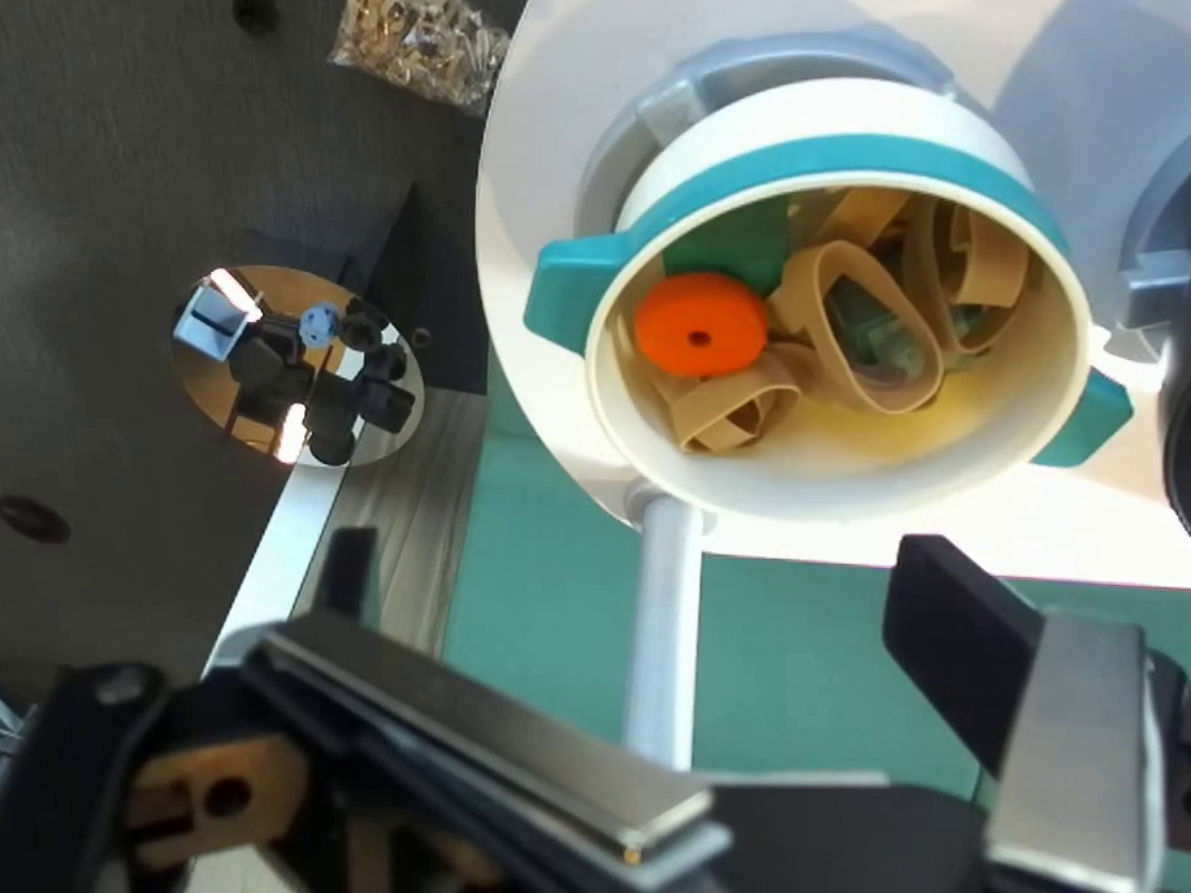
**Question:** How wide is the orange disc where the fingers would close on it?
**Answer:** Something like 1.5 inches.

